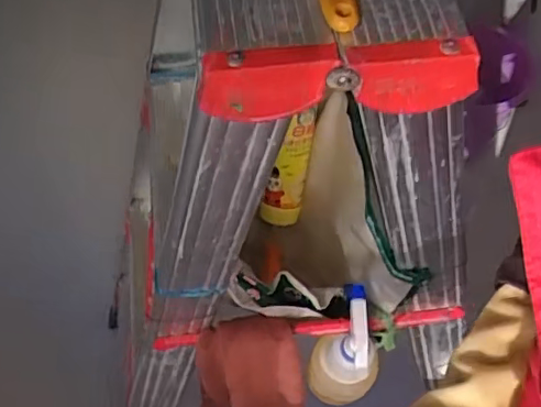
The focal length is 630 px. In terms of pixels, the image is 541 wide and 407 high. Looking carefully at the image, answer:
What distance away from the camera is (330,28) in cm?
39.1

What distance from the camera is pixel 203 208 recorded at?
498 millimetres

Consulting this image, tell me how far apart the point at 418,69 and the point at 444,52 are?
1.8cm

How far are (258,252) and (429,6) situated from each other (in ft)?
1.716

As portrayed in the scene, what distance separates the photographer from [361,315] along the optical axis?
26.23 inches

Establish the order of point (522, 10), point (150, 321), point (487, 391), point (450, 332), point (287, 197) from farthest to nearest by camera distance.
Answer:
point (522, 10), point (287, 197), point (450, 332), point (150, 321), point (487, 391)

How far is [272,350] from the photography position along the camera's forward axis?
0.688m

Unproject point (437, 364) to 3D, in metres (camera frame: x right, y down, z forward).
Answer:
(0.230, 0.222, 0.872)

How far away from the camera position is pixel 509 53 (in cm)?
189.7

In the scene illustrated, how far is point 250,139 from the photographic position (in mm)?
445

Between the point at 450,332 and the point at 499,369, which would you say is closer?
the point at 499,369

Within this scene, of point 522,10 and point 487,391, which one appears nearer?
point 487,391

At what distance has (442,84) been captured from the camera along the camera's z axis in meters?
0.392

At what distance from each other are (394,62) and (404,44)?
18mm

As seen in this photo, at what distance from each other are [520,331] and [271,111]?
7.83 inches

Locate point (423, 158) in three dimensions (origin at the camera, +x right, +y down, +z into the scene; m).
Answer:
(0.115, -0.033, 0.479)

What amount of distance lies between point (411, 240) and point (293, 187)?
310 mm

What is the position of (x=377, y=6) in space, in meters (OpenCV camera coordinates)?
(0.068, -0.126, 0.409)

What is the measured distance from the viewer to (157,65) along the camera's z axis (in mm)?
800

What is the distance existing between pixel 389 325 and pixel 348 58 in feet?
1.325

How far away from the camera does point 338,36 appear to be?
1.282 ft

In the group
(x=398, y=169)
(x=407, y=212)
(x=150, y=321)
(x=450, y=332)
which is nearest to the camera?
(x=398, y=169)
